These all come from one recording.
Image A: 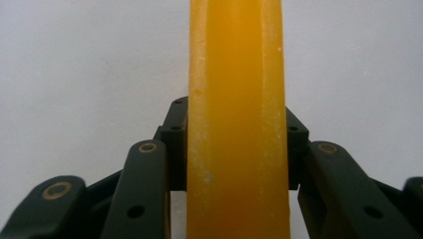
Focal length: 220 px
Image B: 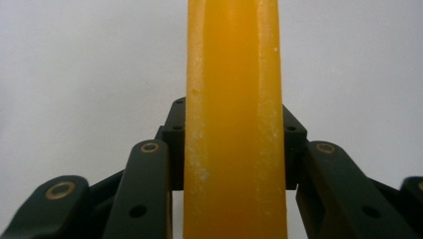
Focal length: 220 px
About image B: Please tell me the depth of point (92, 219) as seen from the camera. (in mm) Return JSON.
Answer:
{"value_mm": 61}
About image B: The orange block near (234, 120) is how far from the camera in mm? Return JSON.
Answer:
{"value_mm": 73}
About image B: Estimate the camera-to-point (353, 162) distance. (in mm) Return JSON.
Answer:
{"value_mm": 68}
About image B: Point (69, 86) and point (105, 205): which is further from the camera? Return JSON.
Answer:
{"value": "point (69, 86)"}
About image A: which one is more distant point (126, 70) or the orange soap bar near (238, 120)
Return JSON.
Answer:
{"value": "point (126, 70)"}
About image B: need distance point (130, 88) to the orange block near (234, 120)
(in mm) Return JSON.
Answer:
{"value_mm": 119}
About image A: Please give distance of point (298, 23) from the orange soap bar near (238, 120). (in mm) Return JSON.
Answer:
{"value_mm": 107}
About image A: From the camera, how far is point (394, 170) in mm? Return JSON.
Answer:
{"value_mm": 134}
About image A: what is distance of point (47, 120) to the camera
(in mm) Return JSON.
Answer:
{"value_mm": 124}
